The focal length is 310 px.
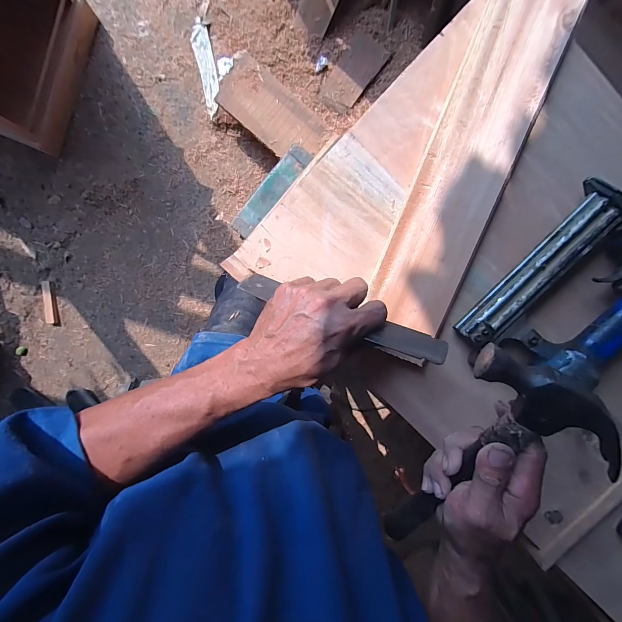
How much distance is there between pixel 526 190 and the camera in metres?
0.33

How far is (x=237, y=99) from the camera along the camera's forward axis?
101.5cm

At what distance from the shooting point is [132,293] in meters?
1.23

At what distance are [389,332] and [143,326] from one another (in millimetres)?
1234

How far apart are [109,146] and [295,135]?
69.5 centimetres

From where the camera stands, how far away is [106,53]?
1.10m

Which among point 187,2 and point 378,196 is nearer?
point 378,196

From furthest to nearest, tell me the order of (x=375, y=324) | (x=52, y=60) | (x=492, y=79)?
(x=52, y=60) > (x=492, y=79) > (x=375, y=324)

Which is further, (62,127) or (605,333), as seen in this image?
(62,127)

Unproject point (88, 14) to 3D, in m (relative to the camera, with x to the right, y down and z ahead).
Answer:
(-0.744, -0.993, 1.039)

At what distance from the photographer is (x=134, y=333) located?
1254 mm

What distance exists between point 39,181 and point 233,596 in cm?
149.5

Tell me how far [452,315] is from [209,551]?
304 mm

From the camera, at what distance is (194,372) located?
269 mm

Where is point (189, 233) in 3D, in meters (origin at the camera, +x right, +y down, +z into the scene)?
(-0.471, -0.300, 1.209)

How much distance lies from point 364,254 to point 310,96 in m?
1.11

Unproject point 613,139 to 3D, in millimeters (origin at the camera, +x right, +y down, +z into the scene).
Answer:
(327, -185, 336)

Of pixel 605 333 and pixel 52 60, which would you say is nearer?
pixel 605 333

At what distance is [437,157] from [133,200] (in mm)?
1204

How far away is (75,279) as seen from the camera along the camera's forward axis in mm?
1215

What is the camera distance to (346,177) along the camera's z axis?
0.33 m

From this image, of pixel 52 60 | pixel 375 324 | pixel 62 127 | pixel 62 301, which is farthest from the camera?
pixel 62 301

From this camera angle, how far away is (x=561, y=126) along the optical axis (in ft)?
1.08
